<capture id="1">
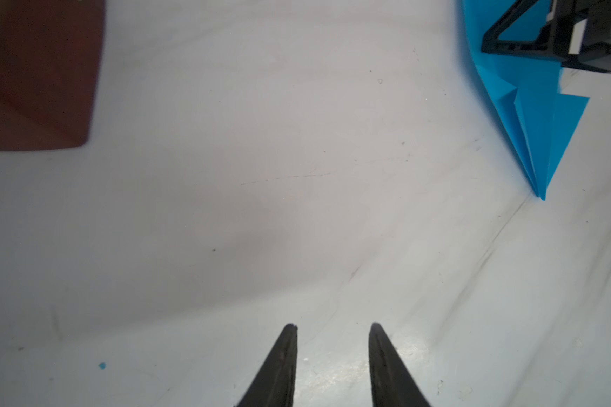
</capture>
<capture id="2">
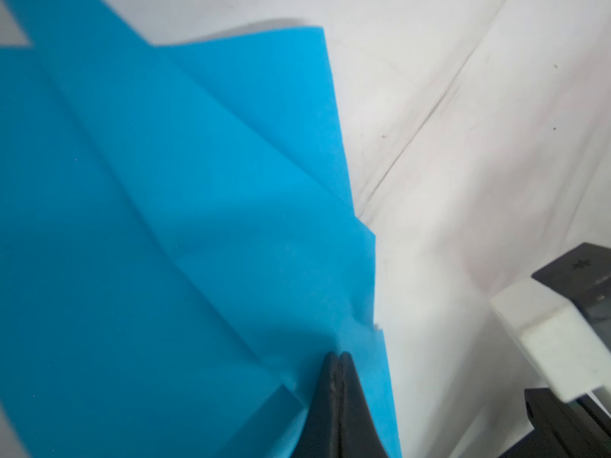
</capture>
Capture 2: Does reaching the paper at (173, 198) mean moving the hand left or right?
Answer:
left
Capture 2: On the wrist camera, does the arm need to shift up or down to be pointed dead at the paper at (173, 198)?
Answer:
up
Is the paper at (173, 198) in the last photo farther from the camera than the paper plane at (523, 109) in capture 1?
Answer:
nope
